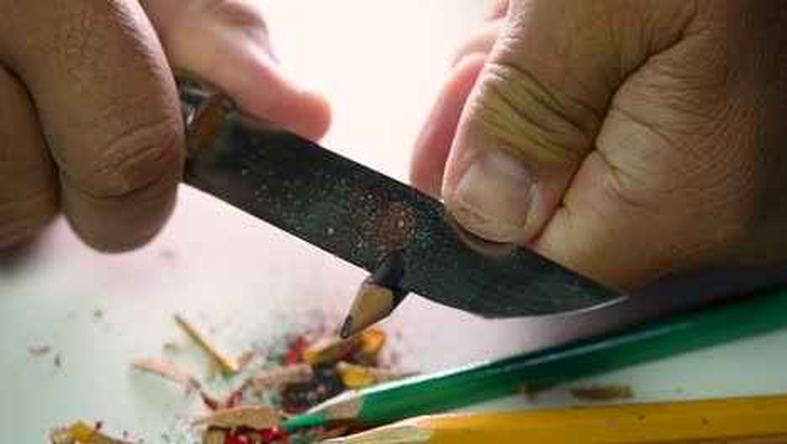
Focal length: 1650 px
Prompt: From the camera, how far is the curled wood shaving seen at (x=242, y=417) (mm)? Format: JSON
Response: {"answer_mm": 356}

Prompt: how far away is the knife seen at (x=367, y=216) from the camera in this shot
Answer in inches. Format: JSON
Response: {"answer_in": 13.7}

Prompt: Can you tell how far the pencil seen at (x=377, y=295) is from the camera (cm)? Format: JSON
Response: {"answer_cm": 33.6}

